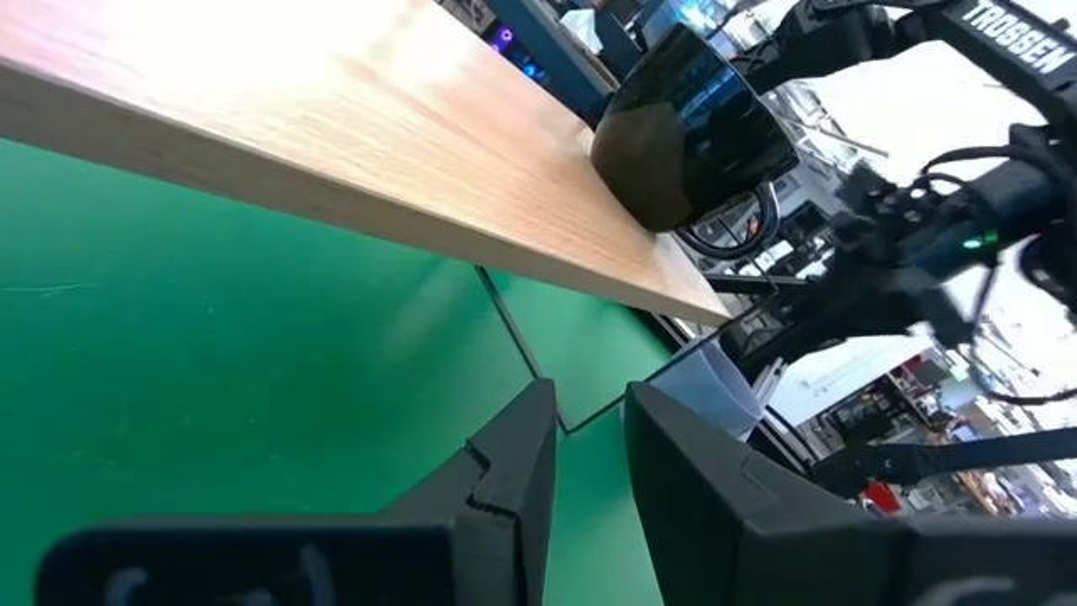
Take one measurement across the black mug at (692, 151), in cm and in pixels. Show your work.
True size ≈ 9.6 cm
Endpoints: (625, 79), (736, 199)
Apparent size = √((736 − 625)² + (199 − 79)²) = 163 px
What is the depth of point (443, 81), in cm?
19.9
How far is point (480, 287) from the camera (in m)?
0.44
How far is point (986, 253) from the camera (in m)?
0.38
